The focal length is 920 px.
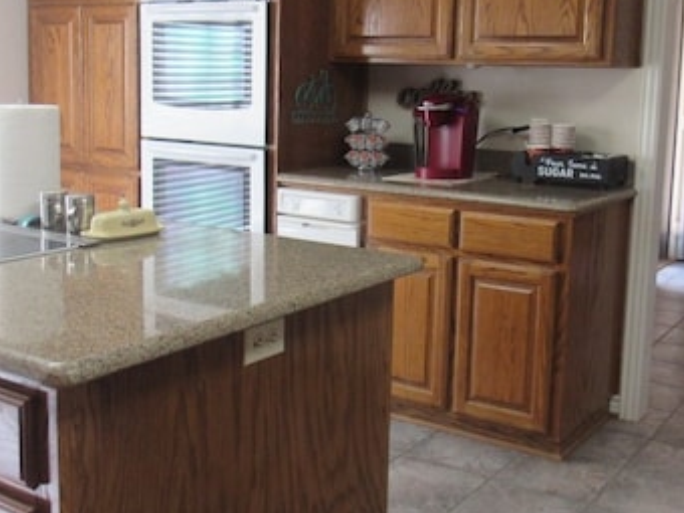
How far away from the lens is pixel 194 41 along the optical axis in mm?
3706

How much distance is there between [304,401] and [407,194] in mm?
1592

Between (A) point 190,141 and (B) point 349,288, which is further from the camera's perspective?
(A) point 190,141

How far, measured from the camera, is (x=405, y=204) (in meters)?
3.30

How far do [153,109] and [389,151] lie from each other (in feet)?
3.34

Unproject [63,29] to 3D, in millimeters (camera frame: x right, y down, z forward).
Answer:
(-1269, -1036, 4134)

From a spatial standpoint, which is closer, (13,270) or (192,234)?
(13,270)

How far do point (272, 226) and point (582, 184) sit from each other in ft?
3.92

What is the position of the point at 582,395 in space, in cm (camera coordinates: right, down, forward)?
(85, 49, 328)

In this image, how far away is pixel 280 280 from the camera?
69.1 inches

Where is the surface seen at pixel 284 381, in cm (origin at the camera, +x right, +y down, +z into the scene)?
(-11, 23, 175)

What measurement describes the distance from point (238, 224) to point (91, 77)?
1024 millimetres

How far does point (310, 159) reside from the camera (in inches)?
146

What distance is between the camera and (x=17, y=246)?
2013 mm

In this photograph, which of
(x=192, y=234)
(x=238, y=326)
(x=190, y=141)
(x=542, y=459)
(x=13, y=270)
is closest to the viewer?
(x=238, y=326)

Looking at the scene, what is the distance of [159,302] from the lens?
1.58m

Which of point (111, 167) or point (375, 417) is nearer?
point (375, 417)

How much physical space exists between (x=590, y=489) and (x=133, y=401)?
6.42ft

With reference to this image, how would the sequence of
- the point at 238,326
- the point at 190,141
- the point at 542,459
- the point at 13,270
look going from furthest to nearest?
1. the point at 190,141
2. the point at 542,459
3. the point at 13,270
4. the point at 238,326

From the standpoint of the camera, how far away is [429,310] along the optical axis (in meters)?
3.31

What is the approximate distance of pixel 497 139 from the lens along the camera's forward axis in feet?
12.3

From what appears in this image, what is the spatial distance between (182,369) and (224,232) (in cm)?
79

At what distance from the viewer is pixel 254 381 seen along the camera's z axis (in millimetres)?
1676
